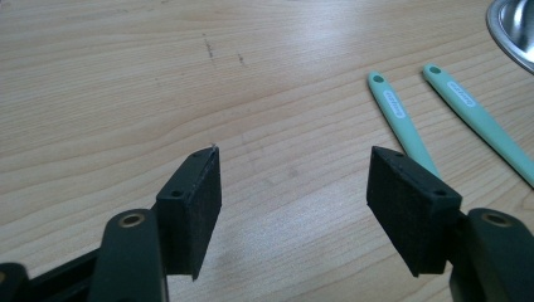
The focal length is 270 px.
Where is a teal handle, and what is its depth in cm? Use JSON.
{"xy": [464, 103], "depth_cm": 18.7}
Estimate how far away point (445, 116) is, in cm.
19.0
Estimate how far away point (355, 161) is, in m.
0.17
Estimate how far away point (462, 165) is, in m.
0.17
